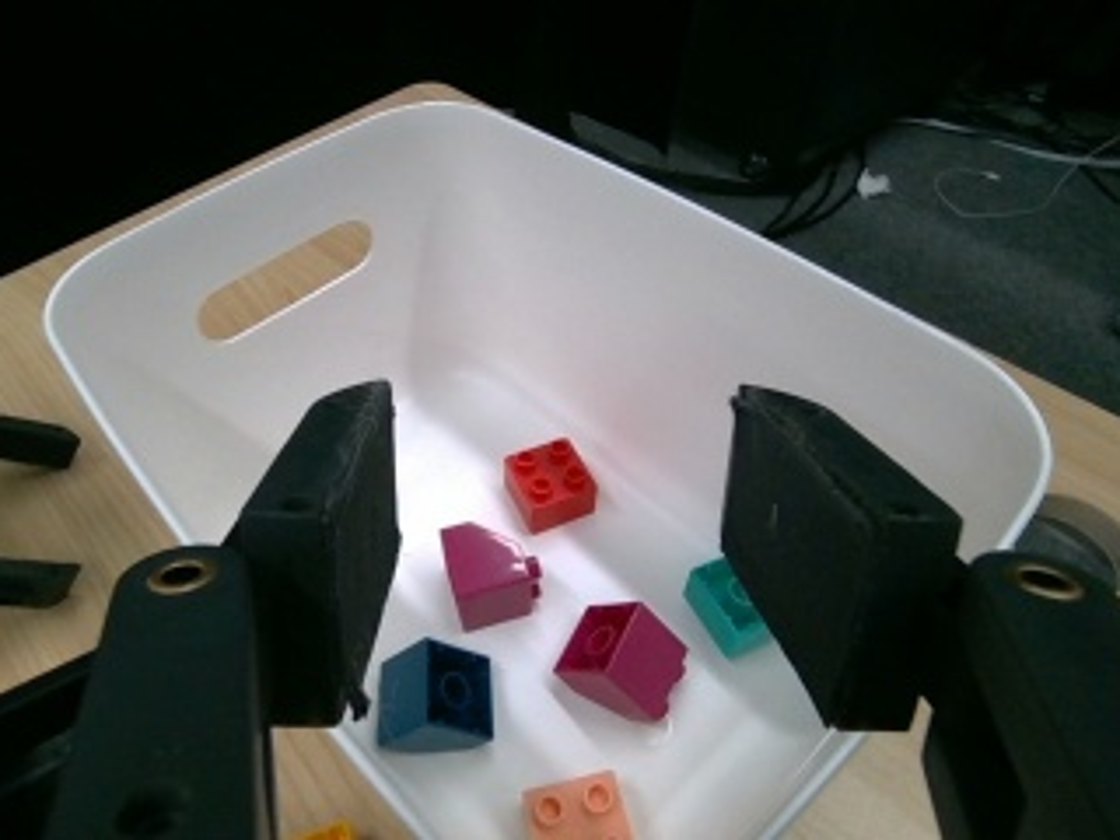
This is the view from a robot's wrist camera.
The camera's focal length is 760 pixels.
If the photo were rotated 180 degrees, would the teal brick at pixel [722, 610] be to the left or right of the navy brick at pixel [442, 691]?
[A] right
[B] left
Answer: B
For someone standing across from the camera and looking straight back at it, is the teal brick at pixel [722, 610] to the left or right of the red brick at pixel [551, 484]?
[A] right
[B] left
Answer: B
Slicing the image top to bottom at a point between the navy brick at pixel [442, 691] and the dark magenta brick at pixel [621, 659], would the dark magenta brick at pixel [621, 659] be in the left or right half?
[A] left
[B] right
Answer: B
